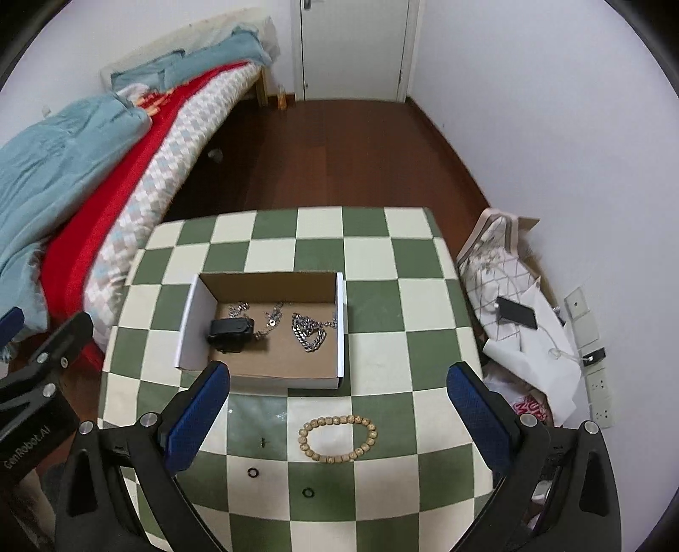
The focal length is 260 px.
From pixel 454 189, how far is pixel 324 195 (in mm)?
665

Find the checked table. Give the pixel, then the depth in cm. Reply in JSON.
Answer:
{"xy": [382, 305], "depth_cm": 34.9}

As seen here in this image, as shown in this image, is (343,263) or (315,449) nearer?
(315,449)

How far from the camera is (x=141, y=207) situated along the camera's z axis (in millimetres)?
451

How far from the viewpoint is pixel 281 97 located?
1609 millimetres

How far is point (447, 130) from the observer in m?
1.276

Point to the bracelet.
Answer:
[338,439]

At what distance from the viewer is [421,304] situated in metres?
0.350

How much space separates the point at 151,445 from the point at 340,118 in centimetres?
194.2

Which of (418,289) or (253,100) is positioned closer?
(418,289)

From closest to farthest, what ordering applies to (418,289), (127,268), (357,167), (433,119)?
(418,289), (127,268), (357,167), (433,119)

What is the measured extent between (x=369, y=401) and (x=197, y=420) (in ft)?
0.803

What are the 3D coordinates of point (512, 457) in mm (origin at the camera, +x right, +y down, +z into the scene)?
(53, 51, 53)

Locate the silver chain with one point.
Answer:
[308, 333]

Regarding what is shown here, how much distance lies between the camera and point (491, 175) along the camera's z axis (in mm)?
956

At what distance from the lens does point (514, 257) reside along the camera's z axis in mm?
710

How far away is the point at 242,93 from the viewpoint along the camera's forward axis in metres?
1.000

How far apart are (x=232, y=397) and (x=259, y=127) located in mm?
1769

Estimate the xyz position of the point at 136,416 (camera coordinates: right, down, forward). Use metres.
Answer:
(-0.280, 0.177, 0.249)

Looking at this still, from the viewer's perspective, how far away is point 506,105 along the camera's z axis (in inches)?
27.78

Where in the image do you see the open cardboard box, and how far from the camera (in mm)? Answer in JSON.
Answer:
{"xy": [262, 327], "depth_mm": 328}
